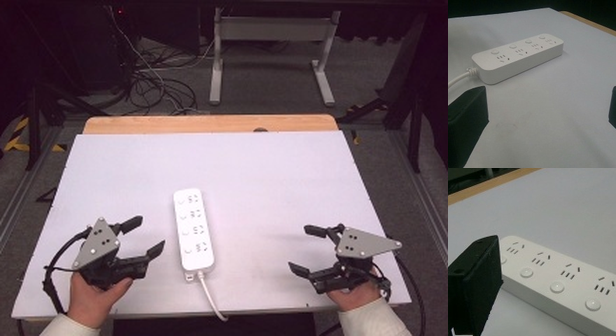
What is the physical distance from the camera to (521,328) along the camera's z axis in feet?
0.734

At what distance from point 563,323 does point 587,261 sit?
0.106m

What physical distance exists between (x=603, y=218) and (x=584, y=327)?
235mm

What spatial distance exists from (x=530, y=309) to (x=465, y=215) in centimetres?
27.1

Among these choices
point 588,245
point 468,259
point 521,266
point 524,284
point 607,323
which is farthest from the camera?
point 588,245

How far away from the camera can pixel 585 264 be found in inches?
9.64

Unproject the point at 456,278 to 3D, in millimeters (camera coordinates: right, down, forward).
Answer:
(-26, 9, 75)

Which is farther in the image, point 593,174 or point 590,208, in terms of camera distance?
point 593,174

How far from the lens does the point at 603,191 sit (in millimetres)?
461

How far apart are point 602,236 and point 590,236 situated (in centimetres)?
1.9

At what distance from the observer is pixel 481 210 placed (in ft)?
1.445

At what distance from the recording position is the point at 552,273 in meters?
0.241

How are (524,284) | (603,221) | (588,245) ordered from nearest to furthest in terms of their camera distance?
(524,284) < (588,245) < (603,221)

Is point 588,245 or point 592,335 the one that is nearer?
point 592,335

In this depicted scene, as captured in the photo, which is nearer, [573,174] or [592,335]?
[592,335]

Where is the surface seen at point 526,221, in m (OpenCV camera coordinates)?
(-0.009, -0.056, 0.389)

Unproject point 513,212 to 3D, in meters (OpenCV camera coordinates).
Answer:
(-0.036, -0.079, 0.424)

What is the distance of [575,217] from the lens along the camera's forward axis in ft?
1.268

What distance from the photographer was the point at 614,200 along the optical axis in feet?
1.378

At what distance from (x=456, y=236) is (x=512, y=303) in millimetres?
187

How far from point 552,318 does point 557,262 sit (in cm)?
6.8

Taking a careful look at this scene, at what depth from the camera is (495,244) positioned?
0.103 meters

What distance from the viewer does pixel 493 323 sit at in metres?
0.233
